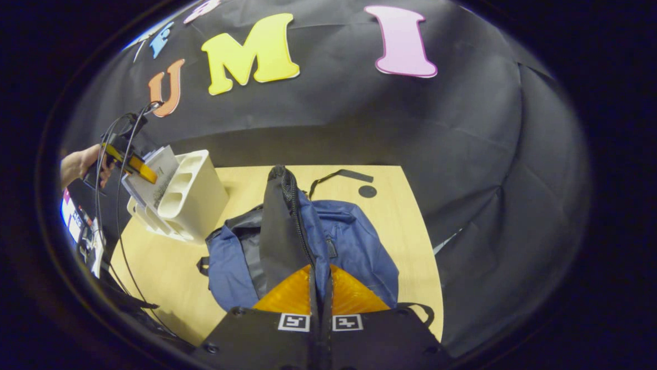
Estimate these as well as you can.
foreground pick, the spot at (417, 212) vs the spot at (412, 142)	The spot at (417, 212).
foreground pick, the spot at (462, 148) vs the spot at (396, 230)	The spot at (396, 230).
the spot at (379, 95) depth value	17.8 inches.
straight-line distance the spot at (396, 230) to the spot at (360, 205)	5.2 inches.
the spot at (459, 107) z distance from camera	16.2 inches.
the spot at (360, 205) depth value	19.8 inches.
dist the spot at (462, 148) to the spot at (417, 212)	12.3 inches.
